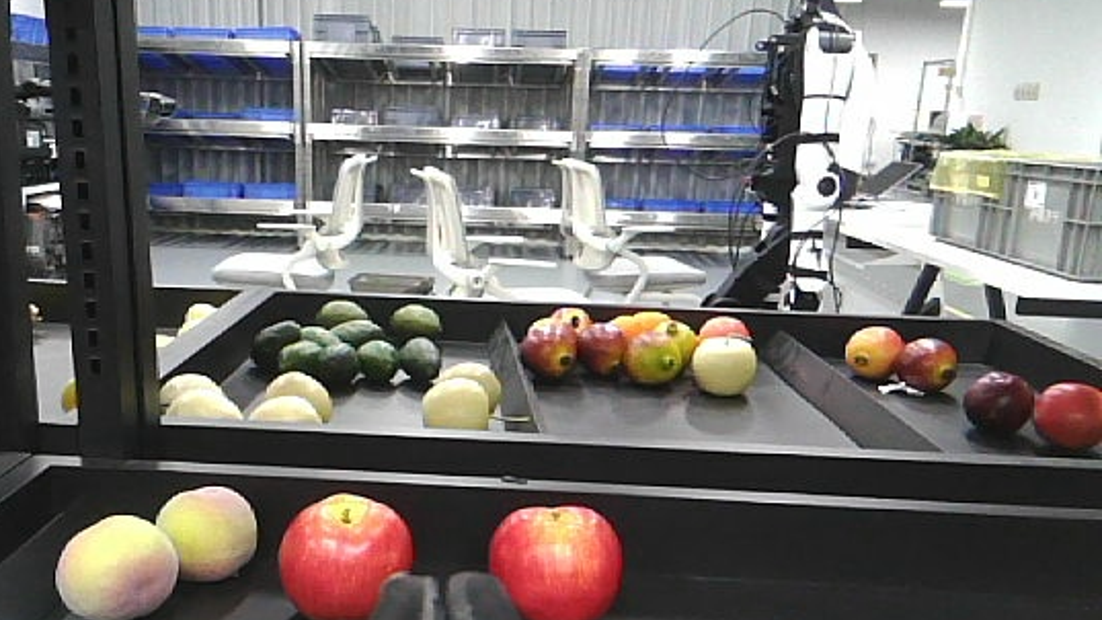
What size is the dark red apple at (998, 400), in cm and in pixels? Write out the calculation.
Actual span ≈ 7.2 cm
Endpoints: (998, 372), (998, 434)
Span in pixels = 434 − 372 = 62 px
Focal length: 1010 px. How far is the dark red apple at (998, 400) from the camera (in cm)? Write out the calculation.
Depth = focal length × actual span / span in pixels = 1010 × 7.2 / 62 = 117.3 cm
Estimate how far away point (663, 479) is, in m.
0.927
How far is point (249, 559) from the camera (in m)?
0.814
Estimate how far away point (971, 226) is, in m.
2.354
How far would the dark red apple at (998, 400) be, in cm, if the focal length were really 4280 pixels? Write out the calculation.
Depth = focal length × actual span / span in pixels = 4280 × 7.2 / 62 = 497.0 cm
